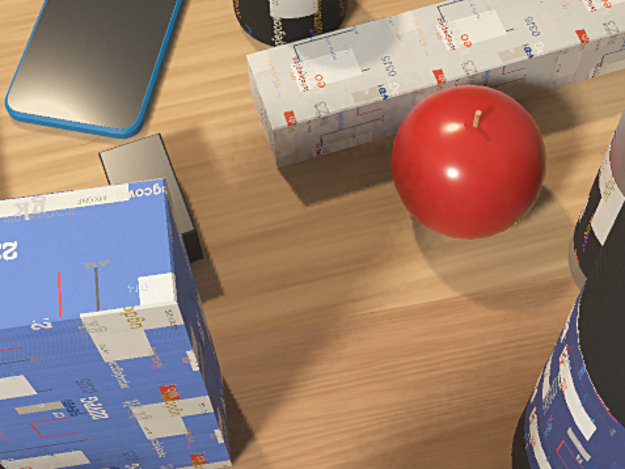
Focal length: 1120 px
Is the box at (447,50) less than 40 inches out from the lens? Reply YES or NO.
YES
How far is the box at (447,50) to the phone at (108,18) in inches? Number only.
7.1
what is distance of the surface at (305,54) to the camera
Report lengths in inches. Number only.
21.2
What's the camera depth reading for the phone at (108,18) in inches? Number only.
23.1
